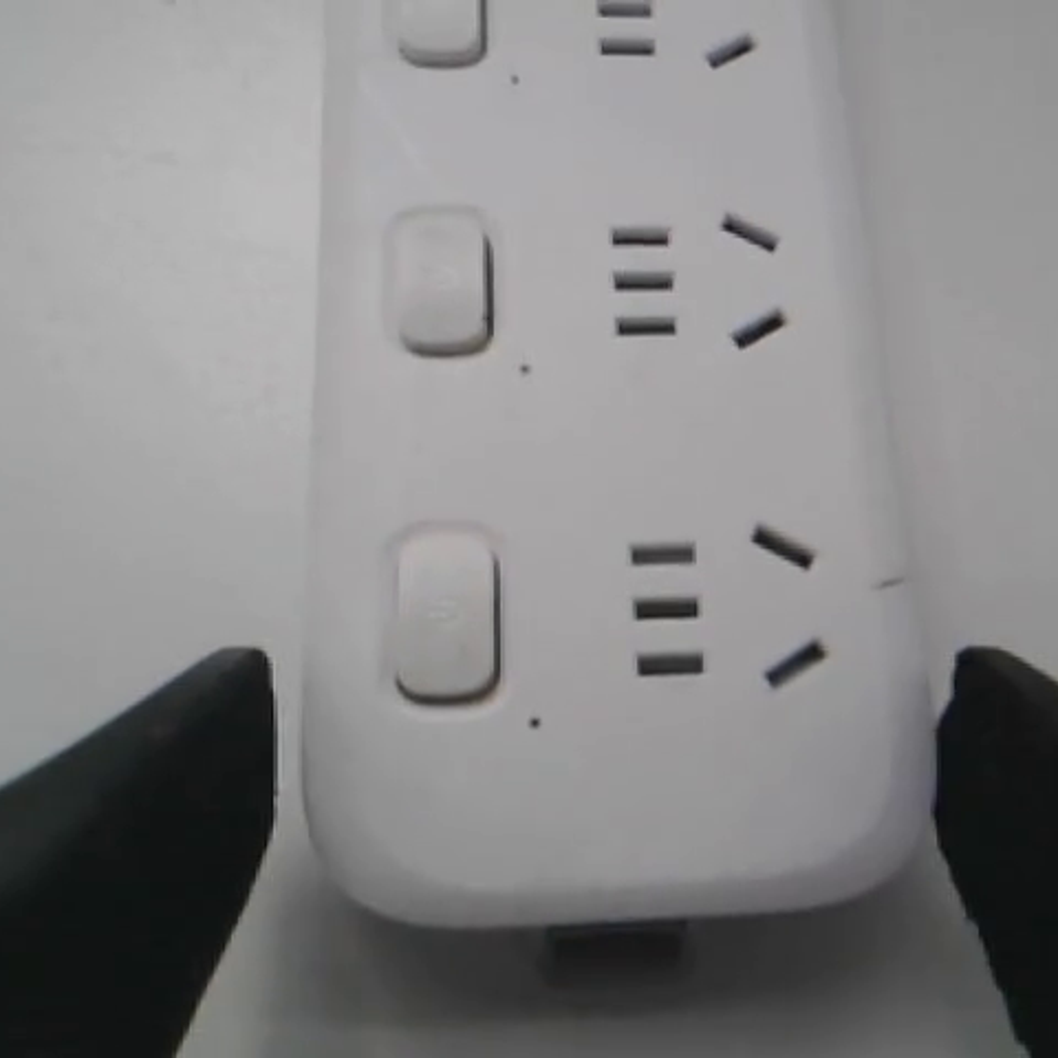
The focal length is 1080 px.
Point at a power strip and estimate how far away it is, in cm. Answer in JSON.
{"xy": [616, 684], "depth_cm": 12.3}
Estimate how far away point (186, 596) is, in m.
0.152
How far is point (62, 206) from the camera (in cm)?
17.0
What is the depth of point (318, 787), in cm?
11.8
